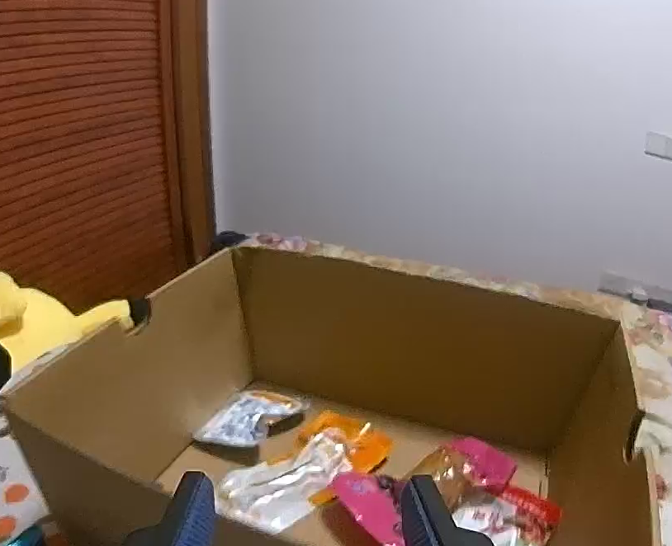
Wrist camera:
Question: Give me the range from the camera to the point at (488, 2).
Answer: Approx. 1.70 meters.

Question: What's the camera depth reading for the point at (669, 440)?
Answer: Approx. 0.74 meters.

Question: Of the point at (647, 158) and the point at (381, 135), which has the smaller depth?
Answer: The point at (647, 158).

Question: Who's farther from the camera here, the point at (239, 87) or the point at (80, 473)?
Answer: The point at (239, 87).

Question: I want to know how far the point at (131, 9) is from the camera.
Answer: Approx. 1.02 meters.

